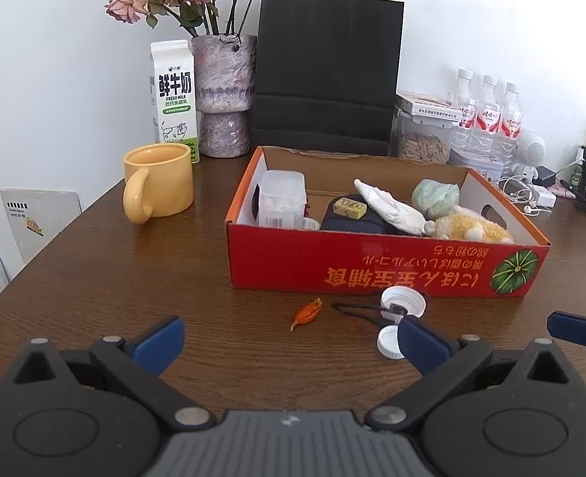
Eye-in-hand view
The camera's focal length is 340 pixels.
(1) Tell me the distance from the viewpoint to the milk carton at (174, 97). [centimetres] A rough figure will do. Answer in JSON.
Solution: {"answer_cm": 52}
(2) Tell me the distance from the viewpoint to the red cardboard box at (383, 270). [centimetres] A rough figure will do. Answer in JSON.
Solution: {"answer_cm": 29}
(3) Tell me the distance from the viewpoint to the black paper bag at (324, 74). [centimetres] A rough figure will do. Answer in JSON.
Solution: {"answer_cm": 54}
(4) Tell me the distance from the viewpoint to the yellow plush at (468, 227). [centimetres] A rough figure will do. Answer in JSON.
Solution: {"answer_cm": 30}
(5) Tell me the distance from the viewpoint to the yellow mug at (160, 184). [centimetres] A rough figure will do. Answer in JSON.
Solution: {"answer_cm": 40}
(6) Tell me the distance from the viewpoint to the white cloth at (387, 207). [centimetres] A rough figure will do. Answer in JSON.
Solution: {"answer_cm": 36}
